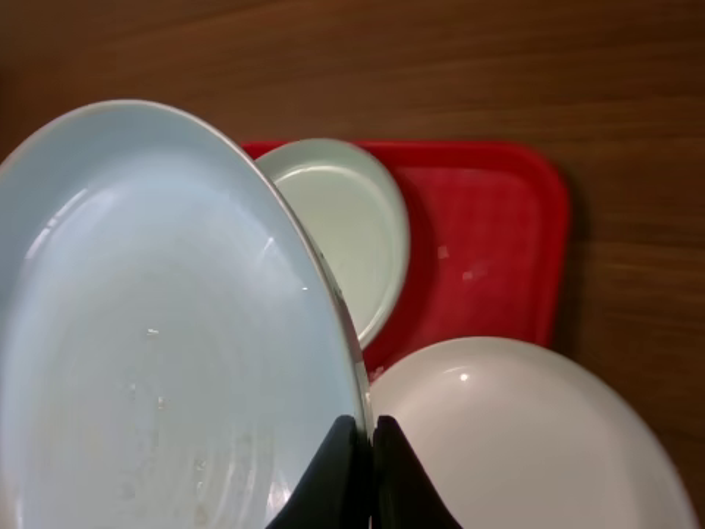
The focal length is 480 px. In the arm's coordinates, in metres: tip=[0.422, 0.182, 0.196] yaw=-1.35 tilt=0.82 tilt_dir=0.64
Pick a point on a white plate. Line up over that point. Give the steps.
White plate: pixel (532, 443)
Where the gripper would land: (505, 423)
Offset right in the image ≈ 0.013 m
Offset up in the image ≈ -0.009 m
Image right, in the arm's axes = (cos(yaw), sin(yaw)) = (cos(-1.35), sin(-1.35)) = (0.219, -0.976)
Image up, in the arm's axes = (-sin(yaw), cos(yaw)) = (0.976, 0.219)
Move = offset right × image right + offset up × image up = 0.013 × (0.219, -0.976) + (-0.009) × (0.976, 0.219) = (-0.006, -0.015) m
Target = tip + move = (0.422, 0.182) + (-0.006, -0.015) = (0.416, 0.167) m
Distance to move = √((-0.006)² + (-0.015)²) = 0.016 m
Lined up already (within 0.02 m)? 0.016 < 0.02, so yes
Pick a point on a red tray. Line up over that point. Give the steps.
Red tray: pixel (488, 221)
Where the gripper would land: (505, 423)
Offset right in the image ≈ -0.003 m
Offset up in the image ≈ 0.124 m
Image right, in the arm's axes = (cos(yaw), sin(yaw)) = (cos(-1.35), sin(-1.35)) = (0.219, -0.976)
Image up, in the arm's axes = (-sin(yaw), cos(yaw)) = (0.976, 0.219)
Move = offset right × image right + offset up × image up = -0.003 × (0.219, -0.976) + 0.124 × (0.976, 0.219) = (0.120, 0.030) m
Target = tip + move = (0.422, 0.182) + (0.120, 0.030) = (0.542, 0.212) m
Distance to move = √(0.120² + 0.030²) = 0.124 m
Lined up already (within 0.02 m)? 0.124 ≥ 0.02, so no
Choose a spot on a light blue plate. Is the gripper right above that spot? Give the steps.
Light blue plate: pixel (137, 324)
Where the gripper would land: (505, 423)
Offset right in the image ≈ -0.070 m
Offset up in the image ≈ 0.028 m
Image right, in the arm's axes = (cos(yaw), sin(yaw)) = (cos(-1.35), sin(-1.35)) = (0.219, -0.976)
Image up, in the arm's axes = (-sin(yaw), cos(yaw)) = (0.976, 0.219)
Move = offset right × image right + offset up × image up = -0.070 × (0.219, -0.976) + 0.028 × (0.976, 0.219) = (0.012, 0.074) m
Target = tip + move = (0.422, 0.182) + (0.012, 0.074) = (0.434, 0.256) m
Distance to move = √(0.012² + 0.074²) = 0.075 m
Lined up (within 0.02 m)? 0.075 ≥ 0.02, so no
